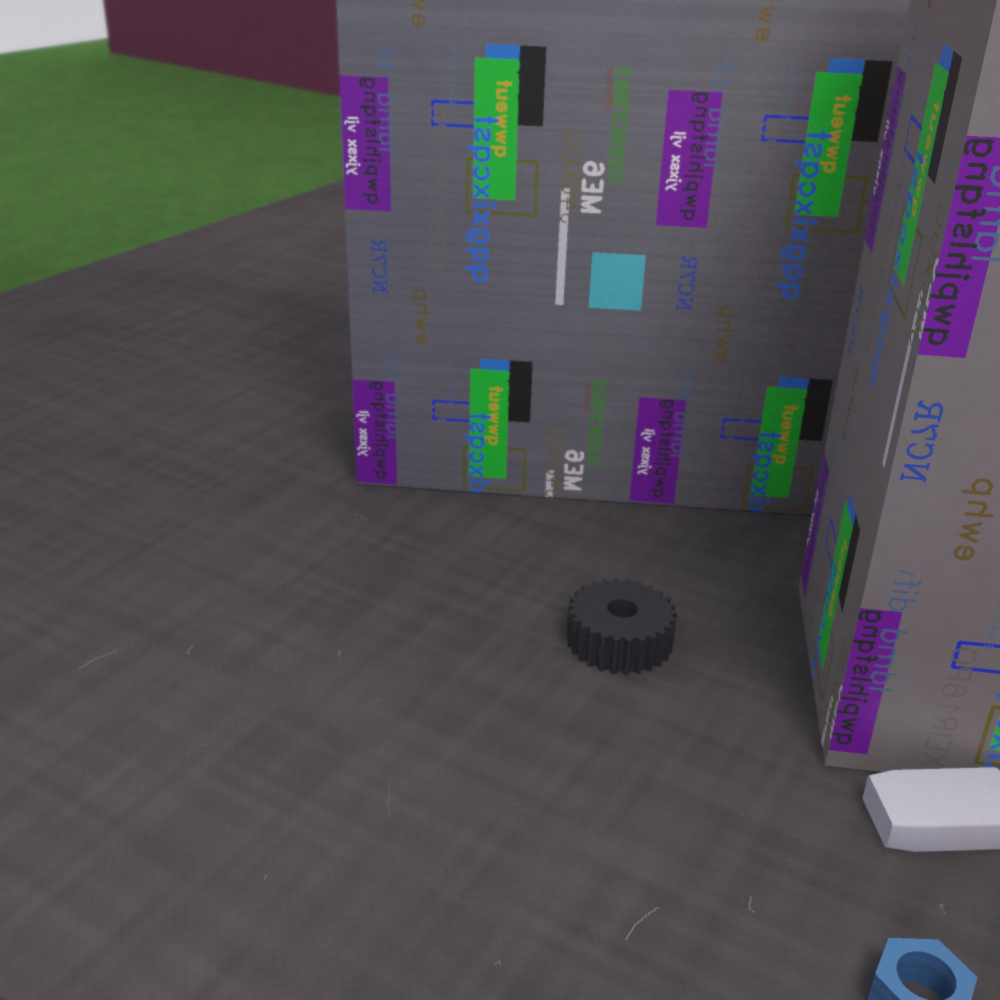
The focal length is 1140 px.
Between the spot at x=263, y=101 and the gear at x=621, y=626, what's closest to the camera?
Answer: When the spot at x=263, y=101 and the gear at x=621, y=626 are compared by distance to the camera, the closer is the gear at x=621, y=626.
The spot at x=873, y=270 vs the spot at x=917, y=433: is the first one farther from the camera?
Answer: Yes.
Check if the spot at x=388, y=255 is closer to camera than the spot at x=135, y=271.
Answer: Yes.
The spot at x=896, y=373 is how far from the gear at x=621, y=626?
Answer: The distance from the gear at x=621, y=626 to the spot at x=896, y=373 is 9.9 cm.
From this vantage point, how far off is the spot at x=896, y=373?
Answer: In camera coordinates, the spot at x=896, y=373 has a depth of 22.9 cm.
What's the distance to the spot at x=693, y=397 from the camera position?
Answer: The spot at x=693, y=397 appears at a camera distance of 34.7 cm.
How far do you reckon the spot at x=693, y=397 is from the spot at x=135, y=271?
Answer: Straight-line distance, the spot at x=693, y=397 to the spot at x=135, y=271: 32.2 cm.
